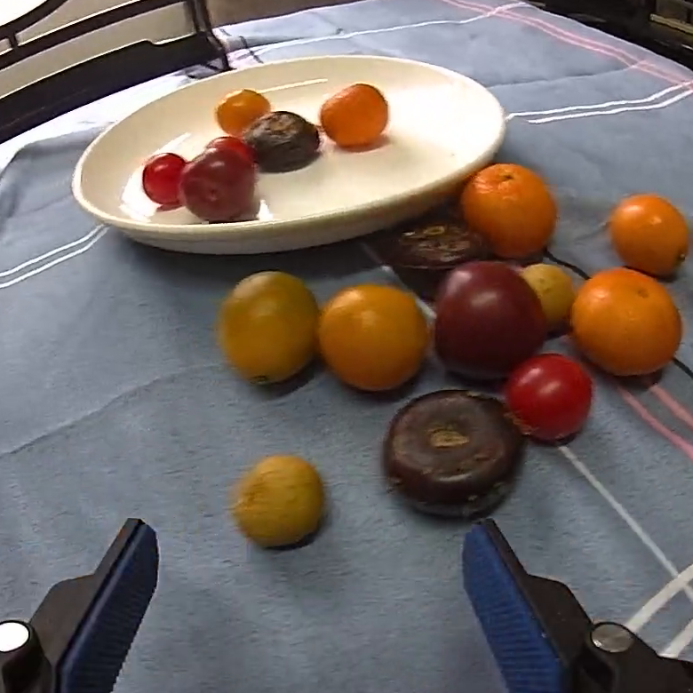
When shrinking the frame from the left edge only, which survives the crop longest, the red tomato at column 549, row 390 or the yellowish fruit at column 278, row 503?
The red tomato

A tool is carried from the yellowish fruit at column 278, row 503 straight over to the red tomato at column 549, row 390. Does it head right or left in the picture?
Right

